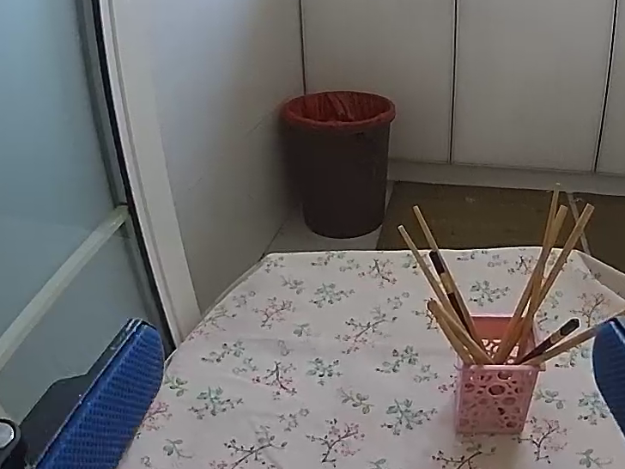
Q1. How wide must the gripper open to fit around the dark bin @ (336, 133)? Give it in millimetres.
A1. 232 millimetres

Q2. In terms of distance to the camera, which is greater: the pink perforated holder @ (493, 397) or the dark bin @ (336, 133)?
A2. the dark bin

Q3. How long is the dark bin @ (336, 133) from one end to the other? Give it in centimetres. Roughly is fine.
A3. 37 centimetres

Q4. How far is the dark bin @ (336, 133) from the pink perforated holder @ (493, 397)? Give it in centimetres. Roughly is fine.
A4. 77 centimetres

